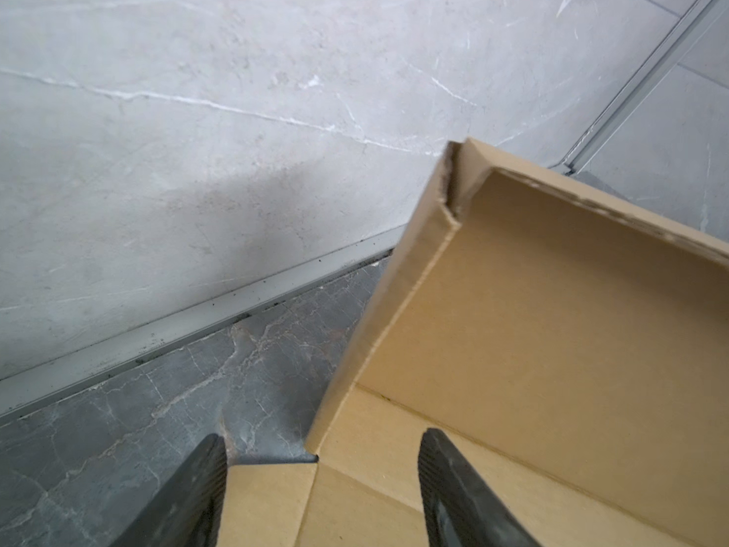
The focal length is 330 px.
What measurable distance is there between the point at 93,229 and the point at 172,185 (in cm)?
4.3

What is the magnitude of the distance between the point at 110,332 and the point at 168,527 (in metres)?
0.174

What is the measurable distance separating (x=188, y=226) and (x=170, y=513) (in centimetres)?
15.7

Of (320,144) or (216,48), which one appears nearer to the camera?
(216,48)

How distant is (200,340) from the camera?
20.8cm

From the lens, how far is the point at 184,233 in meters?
0.189

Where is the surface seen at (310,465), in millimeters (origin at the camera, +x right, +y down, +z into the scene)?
(-32, 104, 192)

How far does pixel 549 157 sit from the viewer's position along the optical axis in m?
0.626

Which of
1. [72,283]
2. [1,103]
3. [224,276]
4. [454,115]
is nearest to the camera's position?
[1,103]

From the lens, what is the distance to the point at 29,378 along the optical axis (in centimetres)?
16.3

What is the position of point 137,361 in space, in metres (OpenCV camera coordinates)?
(-0.139, 0.050, 0.189)

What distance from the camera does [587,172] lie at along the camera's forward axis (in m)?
0.677

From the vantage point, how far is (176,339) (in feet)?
0.674

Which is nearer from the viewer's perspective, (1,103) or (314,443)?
(1,103)

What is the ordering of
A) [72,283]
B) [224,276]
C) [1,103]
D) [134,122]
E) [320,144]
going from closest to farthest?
[1,103], [134,122], [72,283], [320,144], [224,276]

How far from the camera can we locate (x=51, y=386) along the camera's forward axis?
0.165 metres

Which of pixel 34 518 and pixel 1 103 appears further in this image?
pixel 34 518

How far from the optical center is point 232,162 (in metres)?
0.179

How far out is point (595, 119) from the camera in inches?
26.09

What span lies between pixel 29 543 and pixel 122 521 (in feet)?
0.114

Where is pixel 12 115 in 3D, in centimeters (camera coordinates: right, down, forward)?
(-12.6, -5.3, 10.2)

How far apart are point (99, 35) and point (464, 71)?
25.0 centimetres

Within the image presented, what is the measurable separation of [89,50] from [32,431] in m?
0.170
